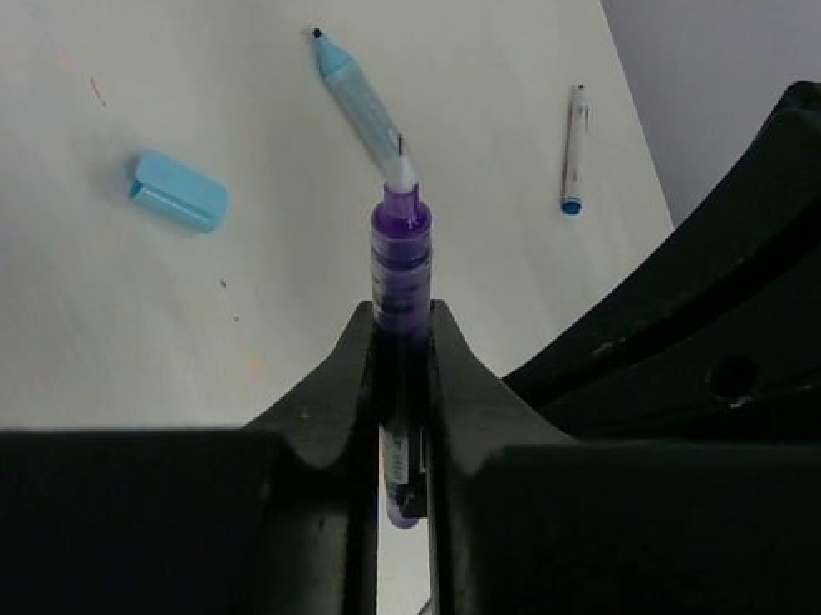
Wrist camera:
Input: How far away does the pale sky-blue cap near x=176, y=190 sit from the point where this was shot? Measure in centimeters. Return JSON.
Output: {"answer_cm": 27.3}
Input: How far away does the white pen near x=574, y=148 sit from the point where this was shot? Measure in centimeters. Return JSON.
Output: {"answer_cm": 57.2}
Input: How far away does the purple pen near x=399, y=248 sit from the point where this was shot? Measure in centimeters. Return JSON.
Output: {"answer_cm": 10.1}
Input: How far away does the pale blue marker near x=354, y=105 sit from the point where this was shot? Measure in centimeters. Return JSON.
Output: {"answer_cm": 37.4}
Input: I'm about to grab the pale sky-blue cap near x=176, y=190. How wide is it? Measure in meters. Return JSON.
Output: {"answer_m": 0.023}
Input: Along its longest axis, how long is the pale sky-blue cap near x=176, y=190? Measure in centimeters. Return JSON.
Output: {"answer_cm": 4.5}
